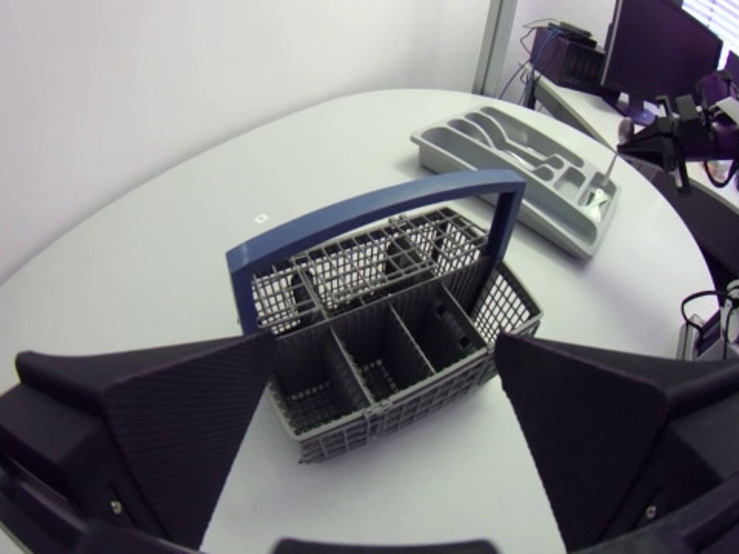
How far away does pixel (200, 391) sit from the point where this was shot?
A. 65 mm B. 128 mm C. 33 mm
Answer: A
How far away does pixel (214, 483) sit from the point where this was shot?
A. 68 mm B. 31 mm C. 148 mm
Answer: A
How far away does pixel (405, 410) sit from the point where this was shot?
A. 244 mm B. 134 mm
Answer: A
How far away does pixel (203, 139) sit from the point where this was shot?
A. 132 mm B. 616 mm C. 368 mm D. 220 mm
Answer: B
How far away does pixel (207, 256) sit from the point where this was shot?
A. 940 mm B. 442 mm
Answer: B
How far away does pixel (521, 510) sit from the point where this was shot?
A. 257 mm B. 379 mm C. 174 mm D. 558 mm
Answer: A
